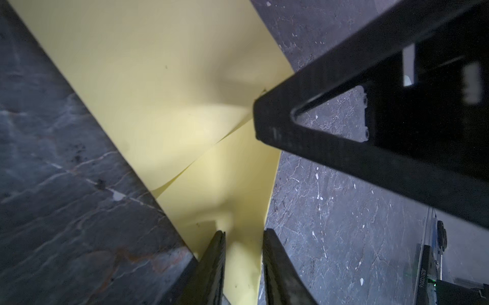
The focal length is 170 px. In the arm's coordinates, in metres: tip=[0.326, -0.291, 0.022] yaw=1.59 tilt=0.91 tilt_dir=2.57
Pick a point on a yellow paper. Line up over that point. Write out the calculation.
Yellow paper: pixel (223, 187)
Spot straight below the gripper: (233, 239)
Error right in the image: about -0.008 m
Error up in the image: about 0.027 m
Image right, in the arm's axes = (cos(yaw), sin(yaw)) = (cos(1.59), sin(1.59)) = (-0.019, 1.000)
Image up, in the arm's axes = (-sin(yaw), cos(yaw)) = (-1.000, -0.019)
Move = error right * image right + error up * image up = -0.008 * (-0.019, 1.000) + 0.027 * (-1.000, -0.019) = (-0.027, -0.009) m
Target = tip + move = (0.326, -0.291) + (-0.027, -0.009) = (0.299, -0.300) m
Length of the move = sqrt((-0.027)^2 + (-0.009)^2) = 0.028 m
Lined up to begin with (within 0.02 m)? 0.028 >= 0.02, so no
